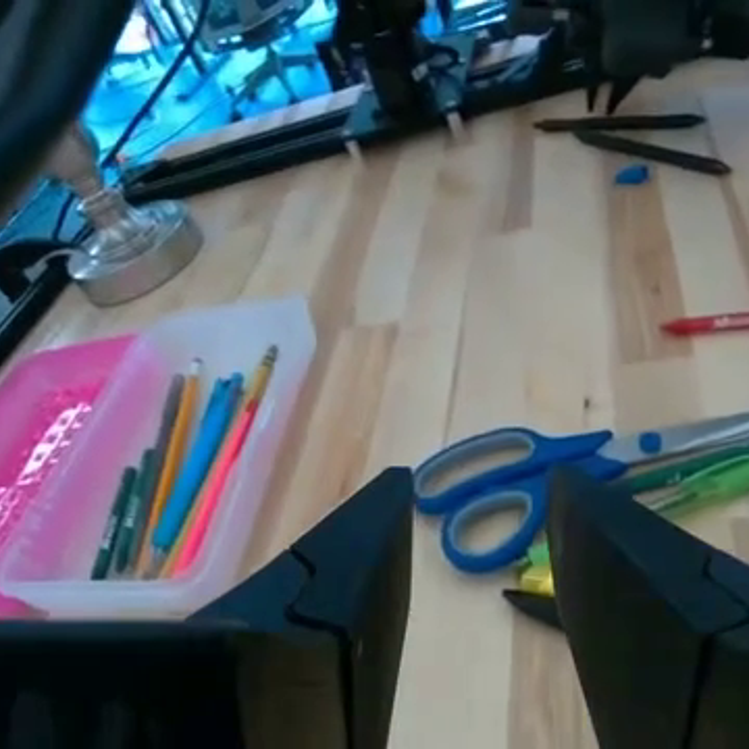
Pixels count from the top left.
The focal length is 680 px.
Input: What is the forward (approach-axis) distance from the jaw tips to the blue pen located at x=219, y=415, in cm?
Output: roughly 29.1 cm
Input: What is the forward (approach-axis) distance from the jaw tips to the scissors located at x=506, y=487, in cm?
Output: roughly 18.4 cm
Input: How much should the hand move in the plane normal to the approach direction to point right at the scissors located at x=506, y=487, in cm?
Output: right 2.9 cm and down 10.0 cm
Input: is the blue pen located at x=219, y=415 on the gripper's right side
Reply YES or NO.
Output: NO
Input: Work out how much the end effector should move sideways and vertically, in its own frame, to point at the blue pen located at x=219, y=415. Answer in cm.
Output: left 13.7 cm and down 10.8 cm
